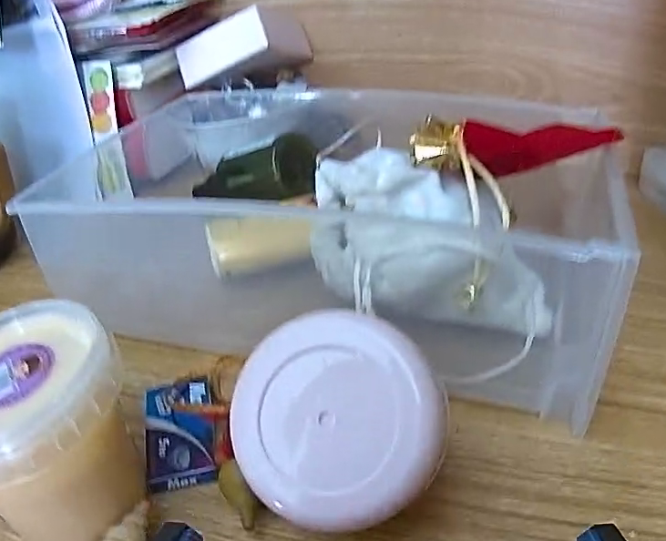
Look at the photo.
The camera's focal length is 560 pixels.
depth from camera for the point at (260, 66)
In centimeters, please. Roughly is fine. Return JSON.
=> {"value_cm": 39}
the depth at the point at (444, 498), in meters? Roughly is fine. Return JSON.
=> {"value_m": 0.17}
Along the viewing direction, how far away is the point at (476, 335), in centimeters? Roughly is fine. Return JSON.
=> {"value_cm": 18}
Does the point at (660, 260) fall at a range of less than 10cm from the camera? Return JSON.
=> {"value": false}
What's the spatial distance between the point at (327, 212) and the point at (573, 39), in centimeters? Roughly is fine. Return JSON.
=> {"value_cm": 29}
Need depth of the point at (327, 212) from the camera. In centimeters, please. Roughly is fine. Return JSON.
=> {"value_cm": 18}
